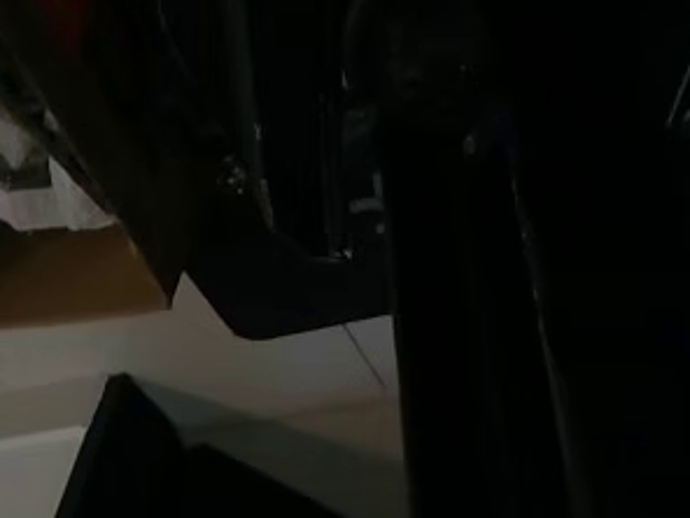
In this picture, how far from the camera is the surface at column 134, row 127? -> Roughly 67.5cm from the viewpoint.
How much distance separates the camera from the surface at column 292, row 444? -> I'd say 108.3cm.
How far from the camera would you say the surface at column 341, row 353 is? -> Maybe 95.1cm.
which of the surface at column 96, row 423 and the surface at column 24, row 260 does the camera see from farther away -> The surface at column 96, row 423 is farther.
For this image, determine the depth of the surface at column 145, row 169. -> It's 68.5cm away.
